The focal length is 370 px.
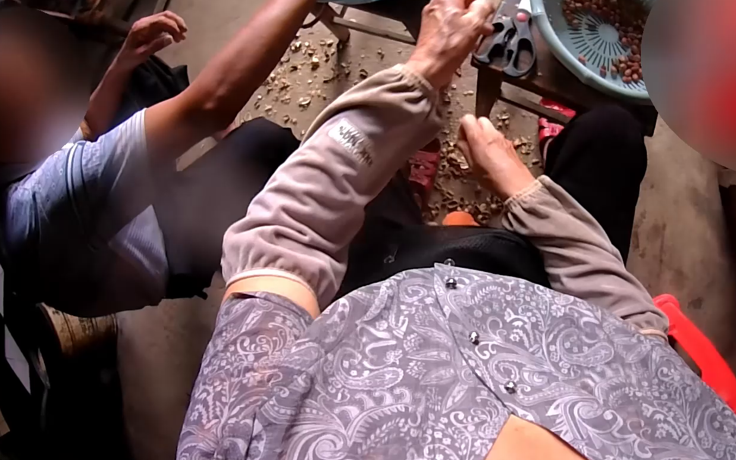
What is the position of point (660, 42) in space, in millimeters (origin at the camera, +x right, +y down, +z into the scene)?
(694, -481, 601)

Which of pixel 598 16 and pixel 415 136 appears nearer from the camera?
pixel 415 136

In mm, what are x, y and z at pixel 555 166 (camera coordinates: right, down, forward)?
(233, -81, 413)

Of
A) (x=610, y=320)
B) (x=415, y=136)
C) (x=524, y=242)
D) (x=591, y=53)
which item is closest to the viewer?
(x=610, y=320)

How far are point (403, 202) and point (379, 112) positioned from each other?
0.667ft

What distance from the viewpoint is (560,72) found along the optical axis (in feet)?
1.542

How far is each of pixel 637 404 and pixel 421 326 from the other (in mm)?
170

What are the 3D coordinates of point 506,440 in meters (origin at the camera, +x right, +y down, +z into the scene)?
(0.077, 0.126, 0.180)

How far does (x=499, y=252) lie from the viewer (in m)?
0.386

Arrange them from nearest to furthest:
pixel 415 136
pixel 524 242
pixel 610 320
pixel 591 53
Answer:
pixel 610 320
pixel 415 136
pixel 524 242
pixel 591 53

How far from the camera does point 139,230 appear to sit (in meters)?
0.578

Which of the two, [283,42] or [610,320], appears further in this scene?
[283,42]

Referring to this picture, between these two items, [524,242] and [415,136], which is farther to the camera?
[524,242]

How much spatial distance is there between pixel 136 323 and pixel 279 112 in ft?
3.161

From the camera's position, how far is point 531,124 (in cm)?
80.2

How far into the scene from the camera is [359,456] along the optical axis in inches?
6.71

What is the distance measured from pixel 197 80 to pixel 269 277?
28.1 centimetres

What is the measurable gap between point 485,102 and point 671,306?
691 millimetres

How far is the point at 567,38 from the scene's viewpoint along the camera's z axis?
452mm

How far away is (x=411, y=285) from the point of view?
306 mm

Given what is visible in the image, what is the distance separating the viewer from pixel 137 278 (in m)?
0.597

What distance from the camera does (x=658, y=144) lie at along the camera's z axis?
2.229 ft

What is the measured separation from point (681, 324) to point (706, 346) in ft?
0.375
